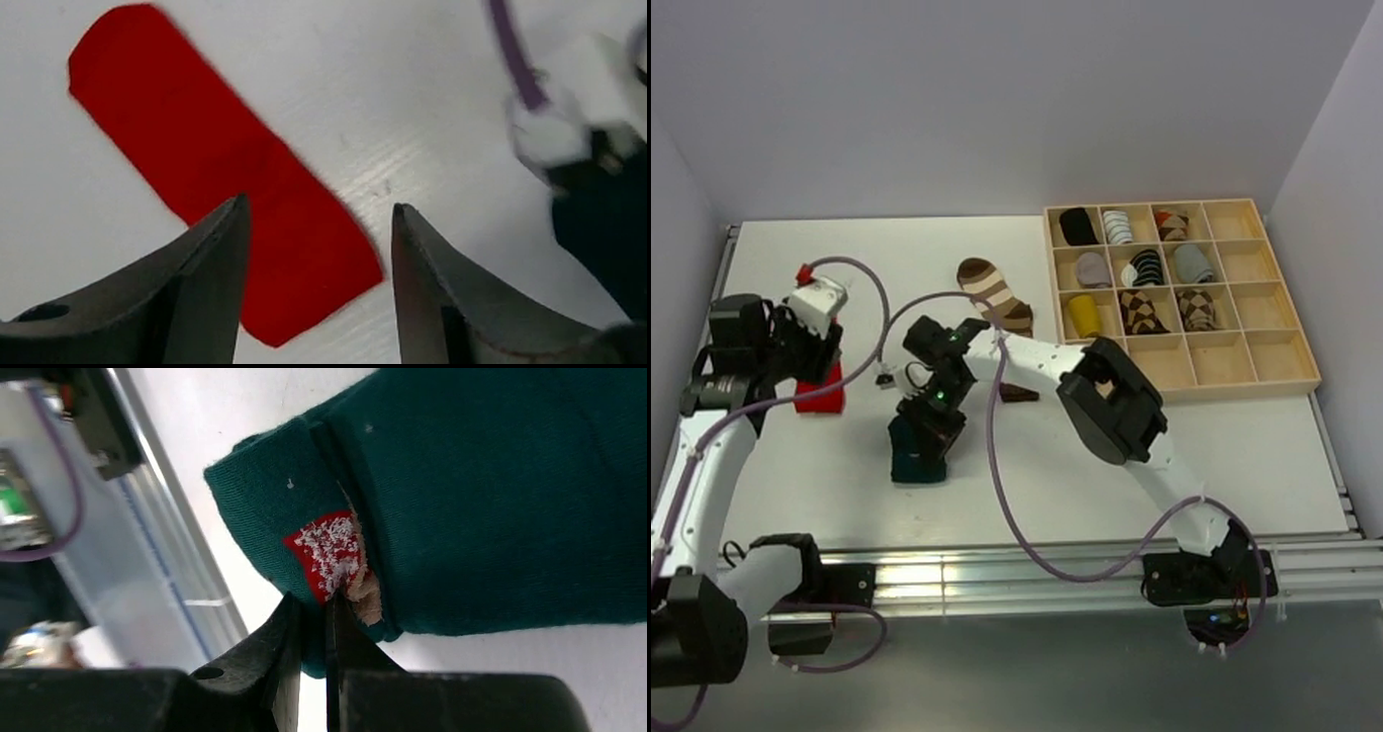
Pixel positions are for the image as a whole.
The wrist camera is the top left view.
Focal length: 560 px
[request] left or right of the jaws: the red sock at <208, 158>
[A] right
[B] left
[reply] B
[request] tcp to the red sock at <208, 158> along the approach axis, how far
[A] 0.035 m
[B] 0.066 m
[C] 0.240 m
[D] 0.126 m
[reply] D
